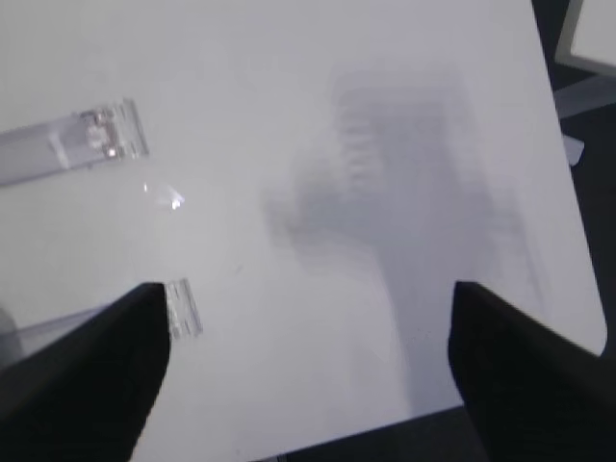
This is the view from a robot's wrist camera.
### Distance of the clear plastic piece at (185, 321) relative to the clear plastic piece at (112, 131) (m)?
About 0.131 m

